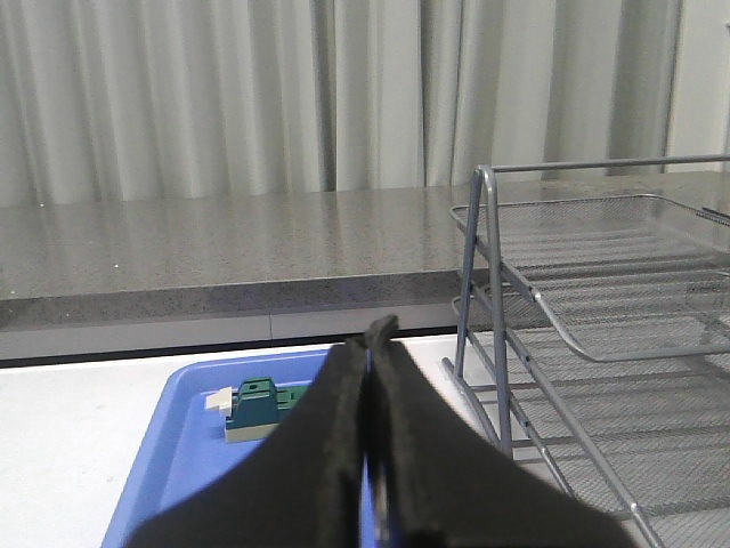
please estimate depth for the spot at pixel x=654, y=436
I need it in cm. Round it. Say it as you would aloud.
Fifty-three centimetres.
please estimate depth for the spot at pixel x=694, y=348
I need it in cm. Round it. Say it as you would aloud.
Thirty-eight centimetres.
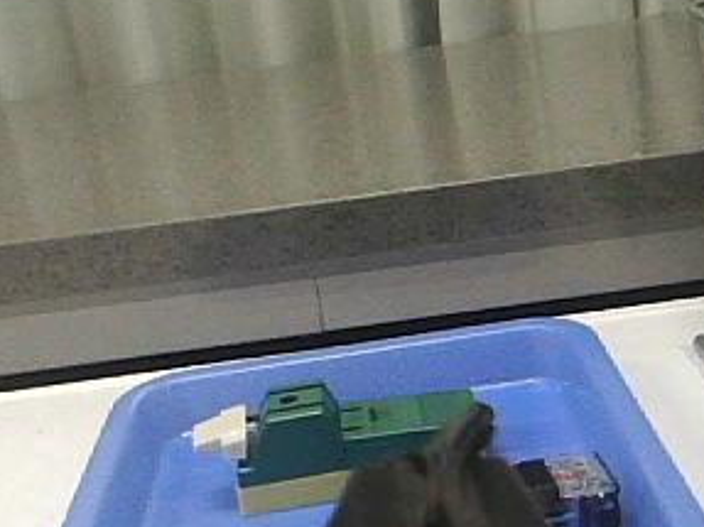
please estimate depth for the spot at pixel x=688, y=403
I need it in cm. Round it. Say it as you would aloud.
Sixty-two centimetres.
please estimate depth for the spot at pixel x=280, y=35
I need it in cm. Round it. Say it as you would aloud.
One hundred thirty-two centimetres.
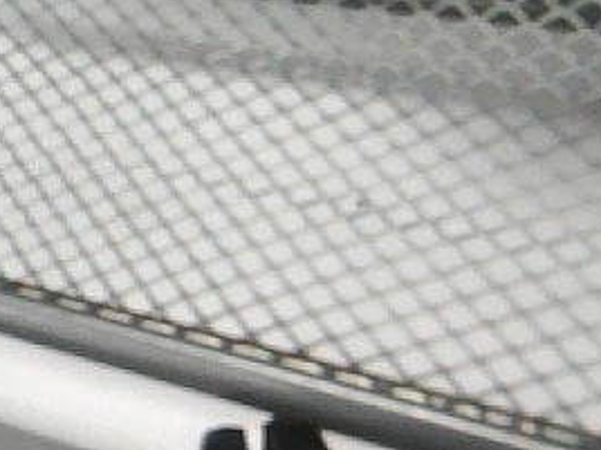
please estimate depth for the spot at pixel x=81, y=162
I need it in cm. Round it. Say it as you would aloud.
Twenty-six centimetres.
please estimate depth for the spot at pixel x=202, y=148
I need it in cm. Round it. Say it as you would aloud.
Twenty-five centimetres.
